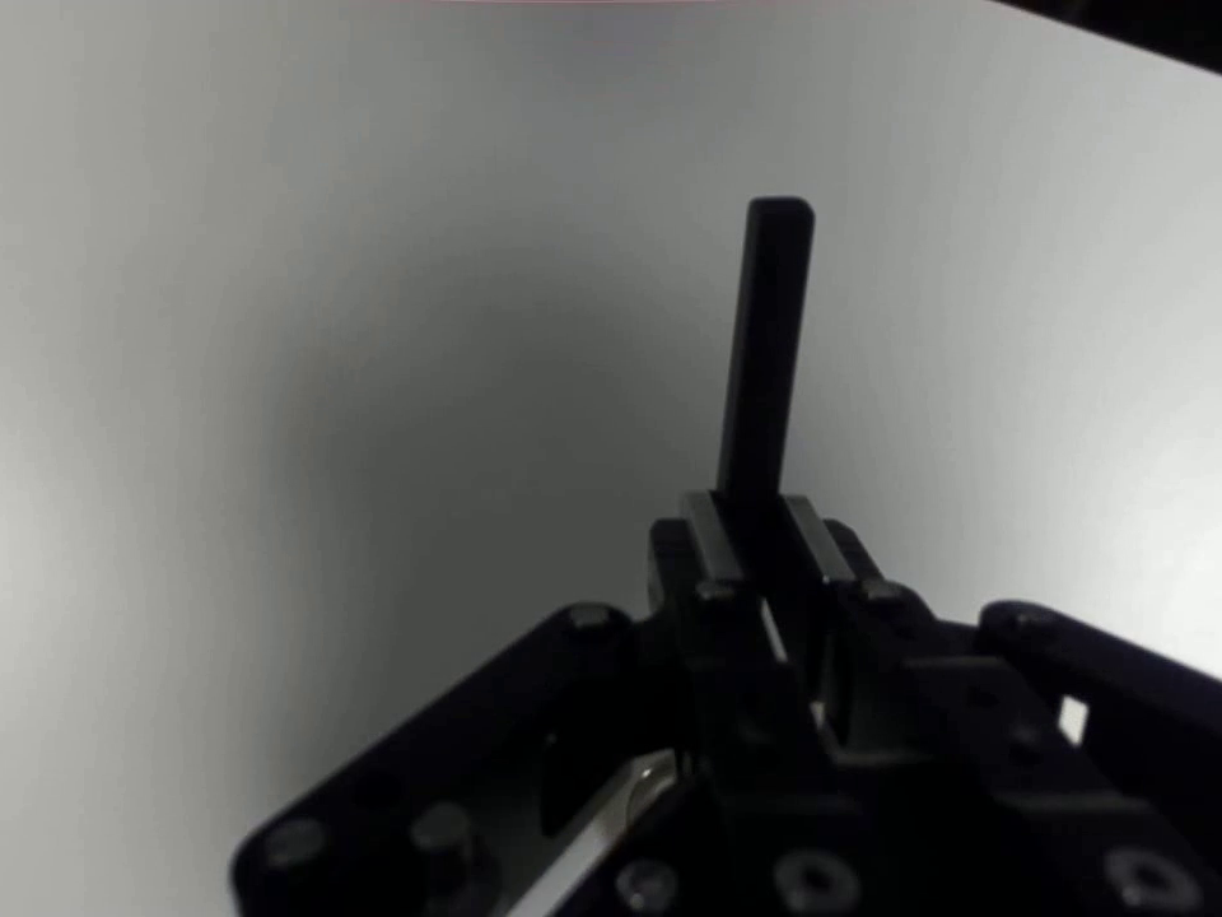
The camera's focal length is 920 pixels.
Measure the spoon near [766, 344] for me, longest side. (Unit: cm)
approximately 5 centimetres
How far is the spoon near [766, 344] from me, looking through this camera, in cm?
approximately 16 centimetres
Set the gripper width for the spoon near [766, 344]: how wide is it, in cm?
approximately 1 centimetre
